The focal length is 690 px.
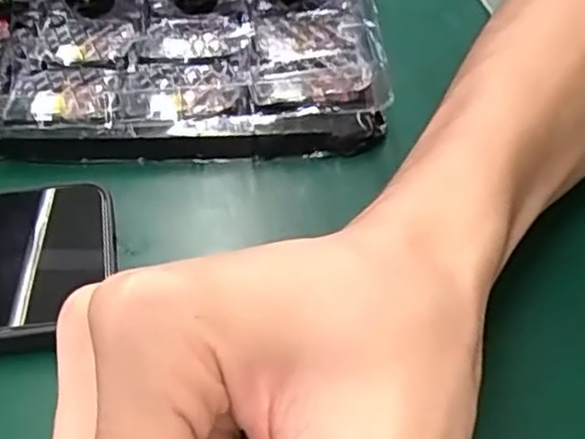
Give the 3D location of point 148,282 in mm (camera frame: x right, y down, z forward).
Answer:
(-29, 13, 135)

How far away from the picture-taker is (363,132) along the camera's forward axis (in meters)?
0.308

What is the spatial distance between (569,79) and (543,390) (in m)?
0.109

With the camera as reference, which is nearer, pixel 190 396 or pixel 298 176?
pixel 190 396

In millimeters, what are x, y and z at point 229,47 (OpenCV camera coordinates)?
(-32, -84, 344)

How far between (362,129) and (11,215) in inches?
5.96

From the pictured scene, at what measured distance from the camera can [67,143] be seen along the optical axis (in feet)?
0.970

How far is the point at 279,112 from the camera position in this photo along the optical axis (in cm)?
30.3

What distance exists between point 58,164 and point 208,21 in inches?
4.96

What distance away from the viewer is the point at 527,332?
0.742 feet

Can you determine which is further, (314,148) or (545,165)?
(314,148)

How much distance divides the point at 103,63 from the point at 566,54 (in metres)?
0.205

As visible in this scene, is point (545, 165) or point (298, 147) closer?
point (545, 165)

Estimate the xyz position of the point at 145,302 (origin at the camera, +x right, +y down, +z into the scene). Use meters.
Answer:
(-0.029, 0.016, 0.132)

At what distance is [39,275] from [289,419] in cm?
12.9

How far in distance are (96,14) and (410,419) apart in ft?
1.021

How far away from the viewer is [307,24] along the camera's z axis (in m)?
0.372

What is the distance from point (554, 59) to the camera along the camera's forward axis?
260mm

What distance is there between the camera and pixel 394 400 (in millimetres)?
140

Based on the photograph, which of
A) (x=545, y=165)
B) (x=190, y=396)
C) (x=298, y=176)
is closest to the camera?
(x=190, y=396)

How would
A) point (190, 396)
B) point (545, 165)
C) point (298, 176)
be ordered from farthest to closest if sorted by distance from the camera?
point (298, 176), point (545, 165), point (190, 396)

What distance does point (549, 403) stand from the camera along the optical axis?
21.2 centimetres

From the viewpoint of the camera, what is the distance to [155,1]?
37.4 centimetres
